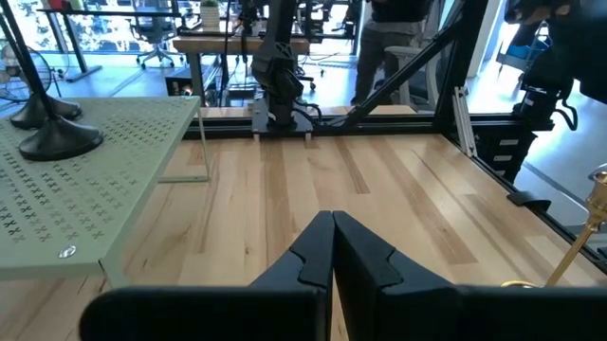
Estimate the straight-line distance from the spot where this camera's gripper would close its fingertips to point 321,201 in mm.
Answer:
378

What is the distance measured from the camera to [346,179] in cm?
54.4

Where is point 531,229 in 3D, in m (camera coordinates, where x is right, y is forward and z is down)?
(0.325, 0.437, 0.081)

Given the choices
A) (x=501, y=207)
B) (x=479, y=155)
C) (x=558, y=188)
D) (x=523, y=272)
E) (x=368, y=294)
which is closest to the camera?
(x=368, y=294)

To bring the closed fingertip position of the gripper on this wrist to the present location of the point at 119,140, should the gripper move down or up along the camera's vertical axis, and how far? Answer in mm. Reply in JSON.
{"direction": "up", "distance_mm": 55}

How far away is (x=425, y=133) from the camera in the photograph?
2.377ft

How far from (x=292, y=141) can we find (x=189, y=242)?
13.19 inches

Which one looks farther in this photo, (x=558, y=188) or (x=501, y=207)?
(x=558, y=188)

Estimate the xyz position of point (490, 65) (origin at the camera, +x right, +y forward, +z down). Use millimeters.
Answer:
(2731, 4493, -1591)

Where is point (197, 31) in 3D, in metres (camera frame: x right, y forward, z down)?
(-0.656, 1.851, -0.861)

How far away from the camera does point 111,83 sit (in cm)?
354.6

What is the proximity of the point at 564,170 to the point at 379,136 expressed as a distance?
2473 millimetres

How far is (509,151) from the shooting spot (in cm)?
75.4

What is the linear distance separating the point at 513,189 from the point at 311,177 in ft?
1.139

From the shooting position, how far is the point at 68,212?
0.228 metres

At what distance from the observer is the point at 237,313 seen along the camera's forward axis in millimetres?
35

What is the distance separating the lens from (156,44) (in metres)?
4.036

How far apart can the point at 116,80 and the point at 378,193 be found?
413.7 centimetres

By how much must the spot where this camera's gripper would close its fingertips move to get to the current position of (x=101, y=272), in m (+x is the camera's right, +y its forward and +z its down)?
(-0.140, 0.084, 0.044)

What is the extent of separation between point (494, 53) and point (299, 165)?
4768 mm

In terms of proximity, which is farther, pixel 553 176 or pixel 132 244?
pixel 553 176

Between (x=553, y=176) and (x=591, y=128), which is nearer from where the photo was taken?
(x=553, y=176)

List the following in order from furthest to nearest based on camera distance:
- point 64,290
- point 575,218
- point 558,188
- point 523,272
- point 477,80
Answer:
point 477,80 → point 558,188 → point 575,218 → point 523,272 → point 64,290

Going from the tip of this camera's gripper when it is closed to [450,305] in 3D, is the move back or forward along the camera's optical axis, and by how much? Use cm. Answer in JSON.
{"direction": "back", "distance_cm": 7.5}

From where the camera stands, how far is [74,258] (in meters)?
0.191

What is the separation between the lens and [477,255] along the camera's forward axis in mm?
394

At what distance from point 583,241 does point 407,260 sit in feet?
0.992
